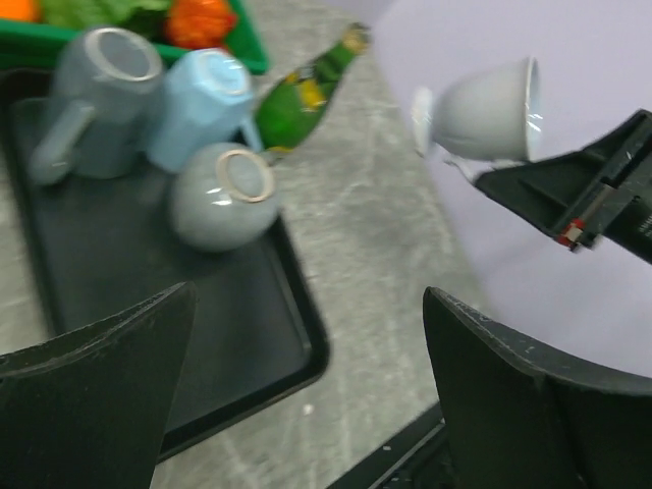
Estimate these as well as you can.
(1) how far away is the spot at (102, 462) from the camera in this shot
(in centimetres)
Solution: approximately 8.4 cm
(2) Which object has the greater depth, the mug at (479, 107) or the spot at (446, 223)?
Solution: the spot at (446, 223)
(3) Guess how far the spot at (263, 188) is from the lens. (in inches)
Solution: approximately 14.2 in
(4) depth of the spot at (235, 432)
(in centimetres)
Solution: approximately 34.9 cm
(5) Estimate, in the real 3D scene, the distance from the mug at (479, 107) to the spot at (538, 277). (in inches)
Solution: approximately 18.5 in
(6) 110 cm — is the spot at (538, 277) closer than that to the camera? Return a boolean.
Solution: true
